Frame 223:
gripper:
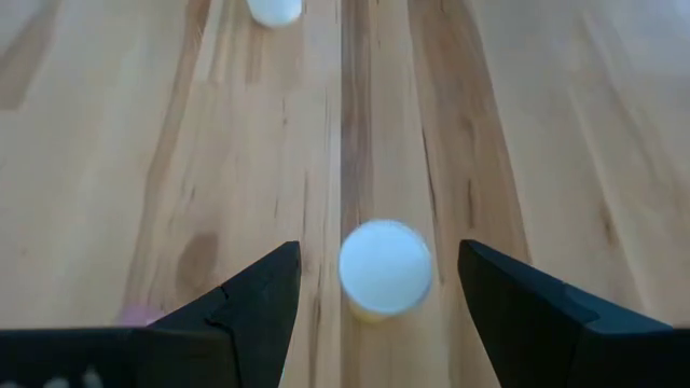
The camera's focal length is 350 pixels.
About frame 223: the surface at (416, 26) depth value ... 0.225 m
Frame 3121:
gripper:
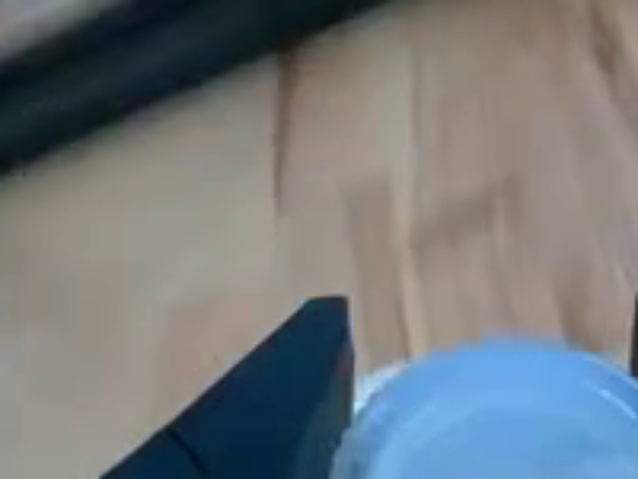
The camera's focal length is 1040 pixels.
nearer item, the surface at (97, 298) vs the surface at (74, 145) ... the surface at (97, 298)
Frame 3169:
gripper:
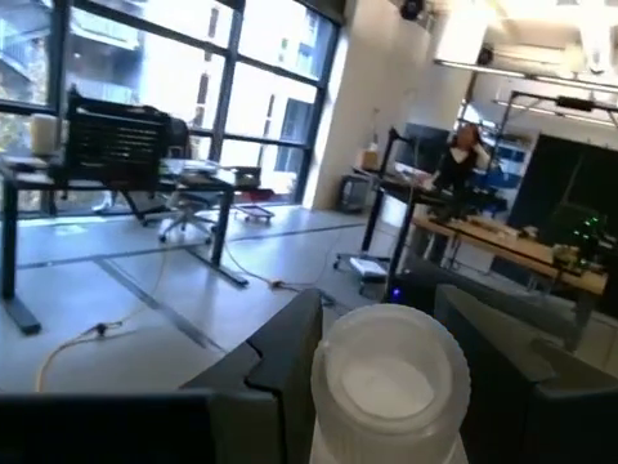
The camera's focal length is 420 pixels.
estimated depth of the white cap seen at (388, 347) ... 0.081 m
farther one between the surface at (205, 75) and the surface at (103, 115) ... the surface at (205, 75)
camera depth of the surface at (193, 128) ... 4.307 m
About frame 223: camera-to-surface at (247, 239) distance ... 0.164 m
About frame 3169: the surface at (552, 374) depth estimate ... 0.059 m
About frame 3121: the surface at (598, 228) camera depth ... 0.291 m
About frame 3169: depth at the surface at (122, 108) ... 2.260 m
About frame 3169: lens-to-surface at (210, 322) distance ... 2.643 m
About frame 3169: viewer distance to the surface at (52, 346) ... 2.153 m
